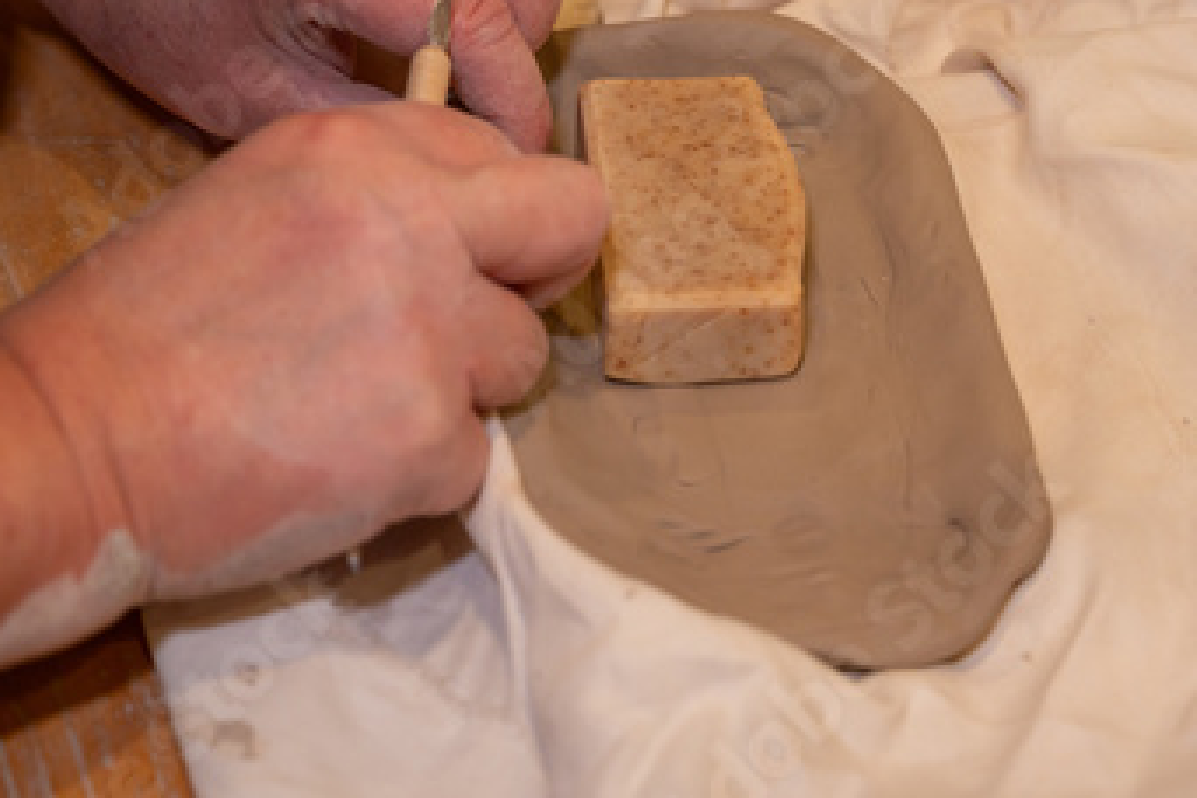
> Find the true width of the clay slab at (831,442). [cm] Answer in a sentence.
The breadth of the clay slab at (831,442) is about 11.8 cm.
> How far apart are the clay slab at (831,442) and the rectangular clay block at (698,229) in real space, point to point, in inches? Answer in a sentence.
The straight-line distance between the clay slab at (831,442) and the rectangular clay block at (698,229) is 2.5 in.
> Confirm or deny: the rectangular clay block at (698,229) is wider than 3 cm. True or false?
True
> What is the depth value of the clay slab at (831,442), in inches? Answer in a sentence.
The camera sees the clay slab at (831,442) at a depth of 22.1 in.
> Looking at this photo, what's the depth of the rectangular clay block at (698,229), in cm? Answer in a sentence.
The rectangular clay block at (698,229) has a depth from the camera of 57.6 cm.
